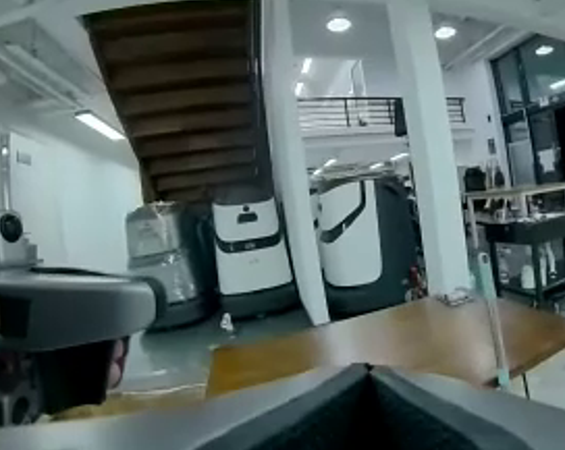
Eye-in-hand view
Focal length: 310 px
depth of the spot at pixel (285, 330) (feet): 7.5
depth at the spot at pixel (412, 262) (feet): 7.4
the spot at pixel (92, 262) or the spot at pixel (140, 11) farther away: spot at pixel (92, 262)
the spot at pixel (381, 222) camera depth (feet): 7.3
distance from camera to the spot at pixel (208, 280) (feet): 10.1
